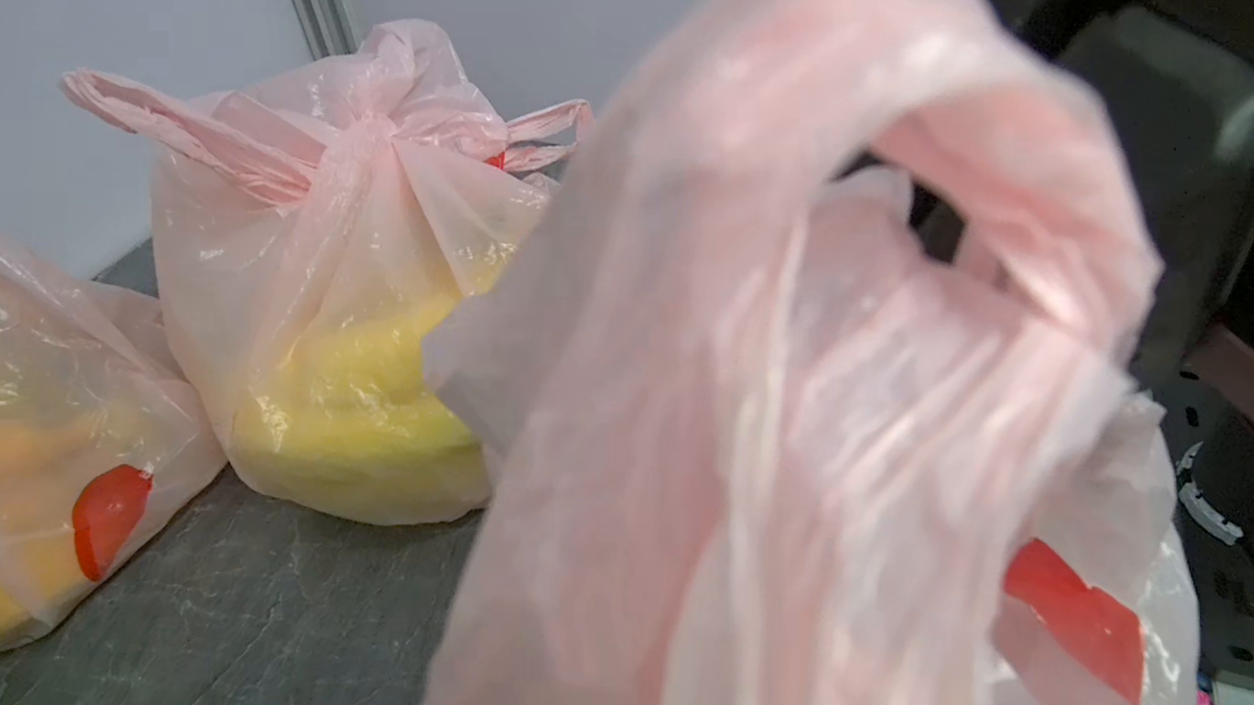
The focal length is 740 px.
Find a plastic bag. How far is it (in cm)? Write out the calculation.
Location: (345, 204)
Edge pixels: (320, 61), (391, 522)
Span in the image = √((391 − 320)² + (522 − 61)²) = 466 px
Real span ≈ 21.3 cm
Distance from the camera = focal length × real span / span in the image = 740 × 21.3 / 466 = 33.8 cm
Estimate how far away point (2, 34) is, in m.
0.490
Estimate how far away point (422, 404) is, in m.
0.339
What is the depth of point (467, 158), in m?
0.383
